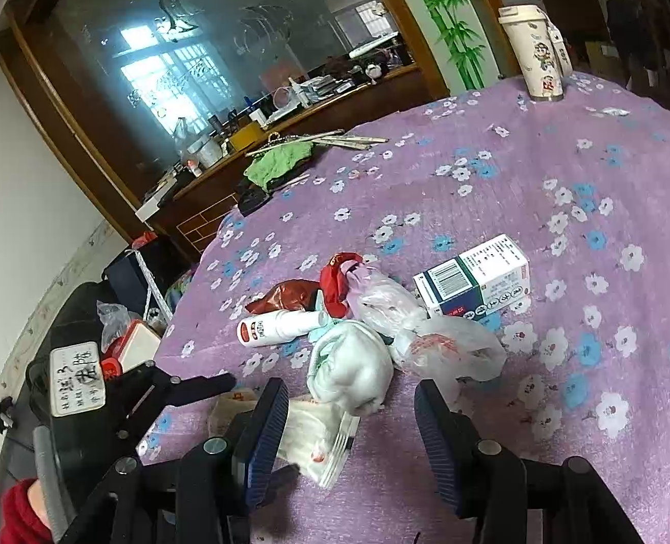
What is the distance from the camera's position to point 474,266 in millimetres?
196

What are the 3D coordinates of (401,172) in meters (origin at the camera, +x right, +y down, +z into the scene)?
(0.092, -0.142, 0.426)

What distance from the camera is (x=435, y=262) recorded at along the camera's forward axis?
27.1 centimetres

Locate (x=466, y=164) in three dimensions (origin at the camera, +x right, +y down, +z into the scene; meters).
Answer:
(0.165, -0.141, 0.360)

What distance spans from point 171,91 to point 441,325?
1305 millimetres

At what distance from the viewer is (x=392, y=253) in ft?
1.010

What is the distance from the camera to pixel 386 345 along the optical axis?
0.194 m

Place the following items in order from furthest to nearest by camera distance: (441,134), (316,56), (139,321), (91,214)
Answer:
(91,214) → (139,321) → (316,56) → (441,134)

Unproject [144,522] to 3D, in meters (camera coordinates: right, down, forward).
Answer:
(-0.047, 0.058, 0.046)

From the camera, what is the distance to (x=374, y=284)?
0.676 feet

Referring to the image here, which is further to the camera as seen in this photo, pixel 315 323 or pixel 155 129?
pixel 155 129

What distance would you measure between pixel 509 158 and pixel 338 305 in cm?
28.8

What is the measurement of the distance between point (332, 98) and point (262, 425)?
0.865 meters

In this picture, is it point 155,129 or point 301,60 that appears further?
point 155,129

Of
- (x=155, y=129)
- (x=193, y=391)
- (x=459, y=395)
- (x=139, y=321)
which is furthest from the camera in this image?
(x=155, y=129)

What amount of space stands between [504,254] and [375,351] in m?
0.109

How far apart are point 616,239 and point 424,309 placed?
177mm

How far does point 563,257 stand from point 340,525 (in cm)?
24.8

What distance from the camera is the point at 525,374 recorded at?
15.7 centimetres

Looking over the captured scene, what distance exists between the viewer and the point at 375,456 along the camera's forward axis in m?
0.171

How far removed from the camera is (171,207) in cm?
114.0

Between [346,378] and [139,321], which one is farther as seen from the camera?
[139,321]

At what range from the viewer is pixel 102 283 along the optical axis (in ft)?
3.733
